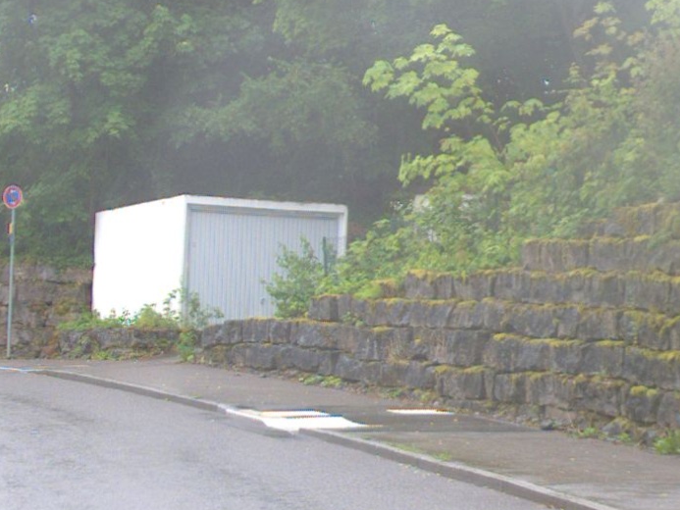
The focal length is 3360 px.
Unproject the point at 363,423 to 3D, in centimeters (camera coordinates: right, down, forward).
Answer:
(25, 177, 3566)

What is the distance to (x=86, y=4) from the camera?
210 ft

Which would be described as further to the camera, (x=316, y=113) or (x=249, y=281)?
(x=316, y=113)

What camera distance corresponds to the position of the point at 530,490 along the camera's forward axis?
25.6 meters

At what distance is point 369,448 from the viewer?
31857 mm

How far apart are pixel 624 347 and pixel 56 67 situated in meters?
38.1

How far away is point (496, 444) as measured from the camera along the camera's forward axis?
102ft

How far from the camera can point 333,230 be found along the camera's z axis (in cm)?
5923

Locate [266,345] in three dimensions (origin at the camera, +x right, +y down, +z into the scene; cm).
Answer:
(-108, 132, 4937)

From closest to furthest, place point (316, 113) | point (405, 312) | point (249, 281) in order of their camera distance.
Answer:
point (405, 312) → point (249, 281) → point (316, 113)

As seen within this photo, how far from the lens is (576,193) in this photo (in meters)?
38.8

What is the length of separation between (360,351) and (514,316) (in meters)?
7.24

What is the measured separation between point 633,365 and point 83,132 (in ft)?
101

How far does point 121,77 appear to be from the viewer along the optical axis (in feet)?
226

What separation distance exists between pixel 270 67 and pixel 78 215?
20.5ft

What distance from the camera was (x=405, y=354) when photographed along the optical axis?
42508 mm

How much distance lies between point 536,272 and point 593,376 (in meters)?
3.35

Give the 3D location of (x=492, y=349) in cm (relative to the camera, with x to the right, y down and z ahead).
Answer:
(174, 107, 3846)

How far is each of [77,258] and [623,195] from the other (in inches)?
1138

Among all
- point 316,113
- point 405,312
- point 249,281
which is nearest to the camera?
point 405,312

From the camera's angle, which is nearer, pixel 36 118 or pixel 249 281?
pixel 249 281

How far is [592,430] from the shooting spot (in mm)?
33622
